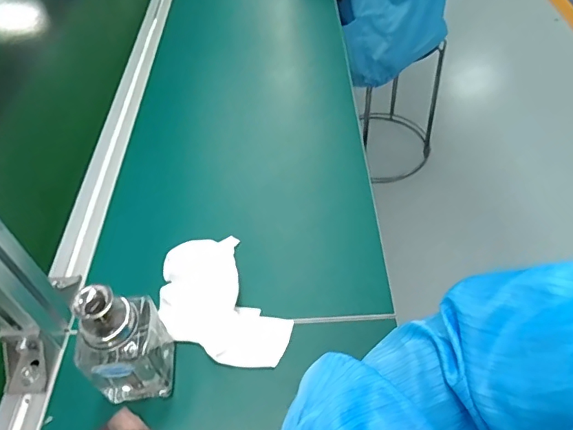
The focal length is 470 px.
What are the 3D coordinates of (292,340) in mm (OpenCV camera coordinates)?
(5, 111, 411)

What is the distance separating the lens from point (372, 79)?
1187 millimetres

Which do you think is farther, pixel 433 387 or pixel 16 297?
pixel 16 297

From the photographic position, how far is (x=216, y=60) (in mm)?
1247

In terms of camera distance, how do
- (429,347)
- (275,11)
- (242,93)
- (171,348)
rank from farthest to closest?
(242,93), (275,11), (171,348), (429,347)

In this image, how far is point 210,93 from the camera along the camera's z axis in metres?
1.299

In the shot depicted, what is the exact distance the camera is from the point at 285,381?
1.276ft

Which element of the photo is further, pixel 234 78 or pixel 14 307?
pixel 234 78

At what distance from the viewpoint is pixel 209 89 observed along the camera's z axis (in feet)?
4.235

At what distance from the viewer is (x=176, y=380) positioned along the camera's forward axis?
0.389 metres

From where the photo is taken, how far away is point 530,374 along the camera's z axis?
0.856 feet

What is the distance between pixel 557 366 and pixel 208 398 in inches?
10.18

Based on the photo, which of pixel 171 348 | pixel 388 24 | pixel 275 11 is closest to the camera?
pixel 171 348

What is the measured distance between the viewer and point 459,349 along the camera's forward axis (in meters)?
0.307

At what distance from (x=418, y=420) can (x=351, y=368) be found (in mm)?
55

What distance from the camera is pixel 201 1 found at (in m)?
1.140

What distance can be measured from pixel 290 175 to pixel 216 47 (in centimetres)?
42.3

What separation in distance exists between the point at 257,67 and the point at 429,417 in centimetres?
112.7

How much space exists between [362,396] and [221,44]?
1.090 meters

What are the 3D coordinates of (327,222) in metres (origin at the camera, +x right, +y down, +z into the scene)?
(0.133, 0.025, 1.519)

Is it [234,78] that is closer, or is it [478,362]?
[478,362]

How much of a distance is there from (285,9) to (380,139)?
0.580 metres

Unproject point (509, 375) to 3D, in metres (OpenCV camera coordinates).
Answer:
(0.132, 0.095, 0.279)
